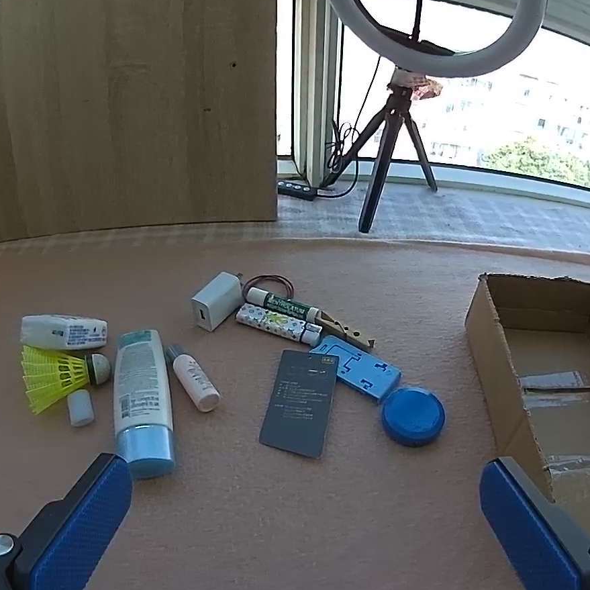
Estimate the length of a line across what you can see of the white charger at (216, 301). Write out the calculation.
Real size ~ 5.9 cm
Edge pixels: (194, 321), (240, 280)
Apparent size = sqrt((240 - 194)**2 + (321 - 280)**2) = 62 px
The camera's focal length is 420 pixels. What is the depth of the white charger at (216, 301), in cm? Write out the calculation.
Depth = focal length * real size / apparent size = 420 * 5.9 / 62 = 40.0 cm
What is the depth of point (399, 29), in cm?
39.2
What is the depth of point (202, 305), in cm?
36.7
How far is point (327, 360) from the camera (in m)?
0.359
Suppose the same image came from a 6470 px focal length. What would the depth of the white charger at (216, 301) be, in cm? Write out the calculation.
Depth = focal length * real size / apparent size = 6470 * 5.9 / 62 = 615.7 cm
